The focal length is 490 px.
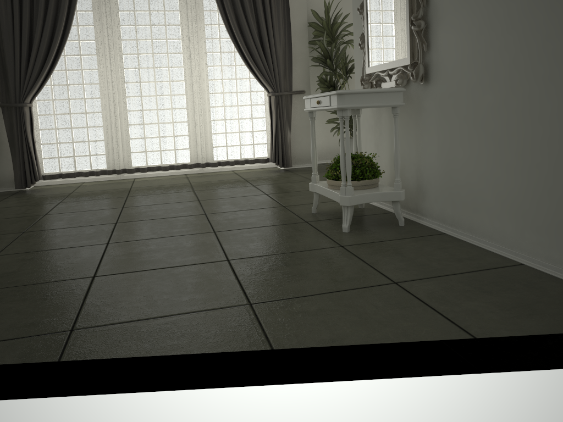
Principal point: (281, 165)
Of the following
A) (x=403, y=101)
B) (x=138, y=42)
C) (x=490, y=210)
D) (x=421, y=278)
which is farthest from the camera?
(x=138, y=42)

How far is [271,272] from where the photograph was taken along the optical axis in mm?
2137

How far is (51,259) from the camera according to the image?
2.53 metres

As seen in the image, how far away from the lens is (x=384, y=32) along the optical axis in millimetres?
3074

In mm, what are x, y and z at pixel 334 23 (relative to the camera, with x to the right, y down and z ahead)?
(668, -1804, 6172)

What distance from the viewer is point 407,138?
3022 mm

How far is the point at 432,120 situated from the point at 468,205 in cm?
54

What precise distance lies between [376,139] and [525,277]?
1697mm

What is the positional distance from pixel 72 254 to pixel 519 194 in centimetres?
224

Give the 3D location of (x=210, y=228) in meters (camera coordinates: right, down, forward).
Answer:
(-0.45, 0.40, 3.04)

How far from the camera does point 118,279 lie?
2.14 metres

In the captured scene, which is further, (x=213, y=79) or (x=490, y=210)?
(x=213, y=79)

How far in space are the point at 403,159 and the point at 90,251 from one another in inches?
76.3

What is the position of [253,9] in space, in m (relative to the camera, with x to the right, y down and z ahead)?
(-0.33, -1.83, 5.69)

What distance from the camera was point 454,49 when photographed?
2.48 m

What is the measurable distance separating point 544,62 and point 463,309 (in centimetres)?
102

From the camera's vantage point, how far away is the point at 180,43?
570 centimetres

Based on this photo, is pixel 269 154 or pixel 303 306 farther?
pixel 269 154

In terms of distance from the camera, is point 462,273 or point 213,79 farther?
point 213,79

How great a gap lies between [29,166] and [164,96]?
1614 millimetres

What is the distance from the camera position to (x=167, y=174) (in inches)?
238

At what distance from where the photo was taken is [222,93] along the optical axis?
582 cm

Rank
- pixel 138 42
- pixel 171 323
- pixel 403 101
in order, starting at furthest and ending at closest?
pixel 138 42 > pixel 403 101 > pixel 171 323
